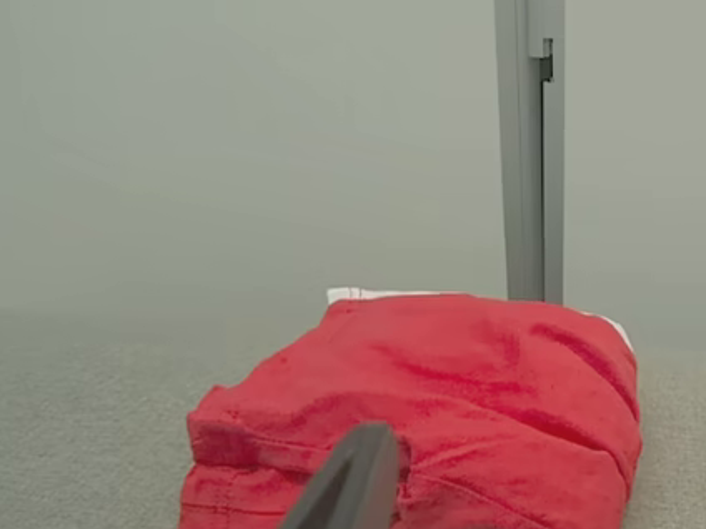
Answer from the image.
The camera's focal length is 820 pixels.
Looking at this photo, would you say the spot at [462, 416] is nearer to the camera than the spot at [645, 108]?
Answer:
Yes
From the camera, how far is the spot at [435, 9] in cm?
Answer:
75.4 cm.
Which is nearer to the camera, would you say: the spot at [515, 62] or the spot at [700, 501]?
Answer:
The spot at [700, 501] is closer.
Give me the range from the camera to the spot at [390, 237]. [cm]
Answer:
The camera is 84.6 cm from the spot at [390, 237].
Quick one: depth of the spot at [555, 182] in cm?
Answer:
Close to 75.2 cm.
